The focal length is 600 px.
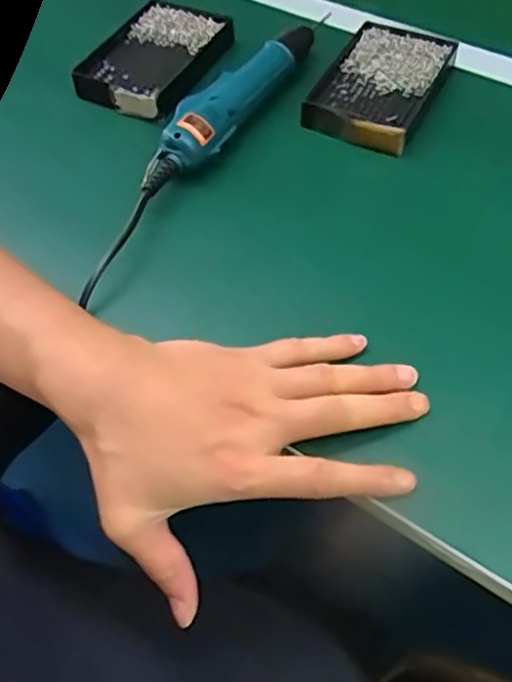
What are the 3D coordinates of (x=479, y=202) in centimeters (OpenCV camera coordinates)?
(18.3, -11.4, 49.4)

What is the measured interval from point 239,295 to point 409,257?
7.29 inches

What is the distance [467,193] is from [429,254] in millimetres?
58

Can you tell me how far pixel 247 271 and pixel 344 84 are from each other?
0.660 ft

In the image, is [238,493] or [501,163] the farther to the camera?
[501,163]

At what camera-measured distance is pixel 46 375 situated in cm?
32.6

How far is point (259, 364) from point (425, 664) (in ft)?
1.229

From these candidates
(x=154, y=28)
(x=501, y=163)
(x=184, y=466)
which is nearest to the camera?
(x=184, y=466)

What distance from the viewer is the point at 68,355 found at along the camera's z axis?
0.334m

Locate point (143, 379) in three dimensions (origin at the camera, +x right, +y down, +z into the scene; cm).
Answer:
(-6.1, 2.1, 33.0)

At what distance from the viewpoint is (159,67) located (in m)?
0.548

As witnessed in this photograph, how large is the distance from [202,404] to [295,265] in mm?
307

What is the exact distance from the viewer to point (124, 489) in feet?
1.026

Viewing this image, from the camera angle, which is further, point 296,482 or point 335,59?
point 335,59

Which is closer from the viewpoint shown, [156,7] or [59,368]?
[59,368]

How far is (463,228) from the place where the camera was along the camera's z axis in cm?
50.0

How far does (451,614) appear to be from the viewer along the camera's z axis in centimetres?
54.9

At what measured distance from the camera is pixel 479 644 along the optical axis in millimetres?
540

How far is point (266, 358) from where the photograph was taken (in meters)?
0.345

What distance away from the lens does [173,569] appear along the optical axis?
323 millimetres

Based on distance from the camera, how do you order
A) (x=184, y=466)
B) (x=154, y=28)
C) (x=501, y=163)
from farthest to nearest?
(x=154, y=28), (x=501, y=163), (x=184, y=466)

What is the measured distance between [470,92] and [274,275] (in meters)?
0.248

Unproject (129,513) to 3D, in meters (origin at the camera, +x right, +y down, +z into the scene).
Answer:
(-0.065, 0.089, 0.312)
